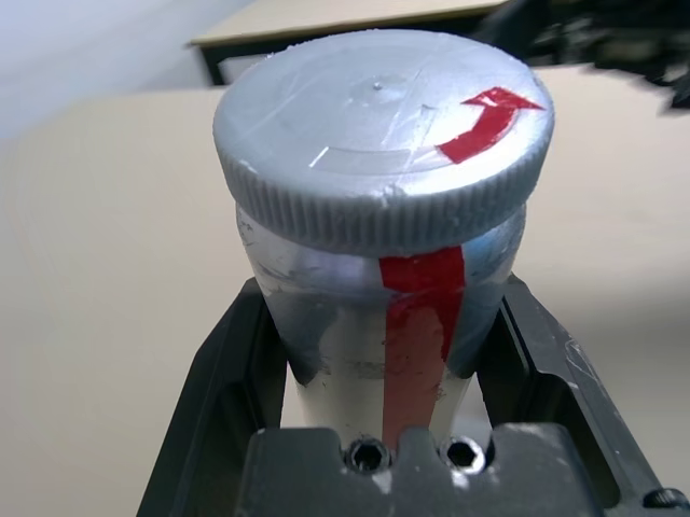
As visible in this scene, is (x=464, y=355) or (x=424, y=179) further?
(x=464, y=355)

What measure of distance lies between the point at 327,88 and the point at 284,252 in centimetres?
2.8

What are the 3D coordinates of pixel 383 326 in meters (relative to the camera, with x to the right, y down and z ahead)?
(0.006, 0.011, 0.070)

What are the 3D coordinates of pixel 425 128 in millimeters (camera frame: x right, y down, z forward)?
(11, -19, 61)

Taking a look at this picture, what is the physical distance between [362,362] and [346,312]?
0.050ft

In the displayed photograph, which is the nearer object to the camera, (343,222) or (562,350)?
(343,222)

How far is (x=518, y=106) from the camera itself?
0.06 meters

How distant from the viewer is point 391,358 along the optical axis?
7.7 centimetres

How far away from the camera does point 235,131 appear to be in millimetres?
63

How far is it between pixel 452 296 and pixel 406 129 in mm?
27

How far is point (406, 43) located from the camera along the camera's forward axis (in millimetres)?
77

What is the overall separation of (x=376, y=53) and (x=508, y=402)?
0.07 metres

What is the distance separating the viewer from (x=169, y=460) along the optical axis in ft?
0.22

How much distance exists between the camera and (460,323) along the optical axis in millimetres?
75

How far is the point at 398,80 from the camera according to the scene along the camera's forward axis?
6.9cm

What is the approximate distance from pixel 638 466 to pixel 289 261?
0.06 m

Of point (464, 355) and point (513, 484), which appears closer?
point (513, 484)

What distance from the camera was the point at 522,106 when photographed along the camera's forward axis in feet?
0.21

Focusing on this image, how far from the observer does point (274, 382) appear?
0.09 m

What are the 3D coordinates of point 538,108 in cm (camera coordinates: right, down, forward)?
(2.9, -2.3, 6.4)

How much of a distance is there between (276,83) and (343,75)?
0.037 feet
